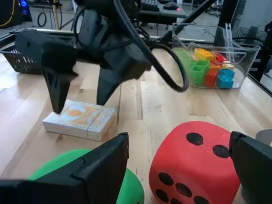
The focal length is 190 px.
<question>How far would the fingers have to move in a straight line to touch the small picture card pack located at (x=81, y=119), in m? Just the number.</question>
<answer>0.236</answer>
